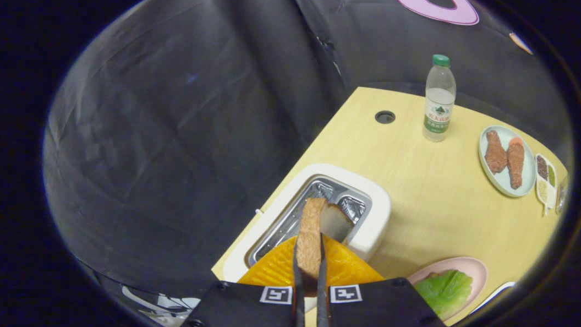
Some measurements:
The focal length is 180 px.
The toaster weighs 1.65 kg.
**how far between the spot at pixel column 212, row 163 and the wooden table located at column 428, row 195
Give it in millimeters. A rough figure will do.**
551 millimetres.

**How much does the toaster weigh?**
The toaster weighs 1.65 kg.

**Find the depth of the white toaster located at column 373, row 222. Give it in millimeters. A rough figure will do.**
134 millimetres.

**how much deeper in the frame is the spot at pixel column 183, row 93 than the wooden table located at column 428, row 195
Give it in millimeters. A rough figure will do.**
123 millimetres.

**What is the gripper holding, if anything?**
The gripper is holding a brown piece of food that looks like a slice of bread seen edge-on.

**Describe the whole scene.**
A gripper reaches over a light wooden table, holding a brown, bread-like item above a white and silver toaster. Also on the table are a clear bottle with a green cap, a pale plate with two brown pieces of food, and a pink plate with a green leaf that looks like lettuce. Dark fabric surrounds the table.

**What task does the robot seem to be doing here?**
It seems to be putting a piece of bread into a toaster or taking it out.

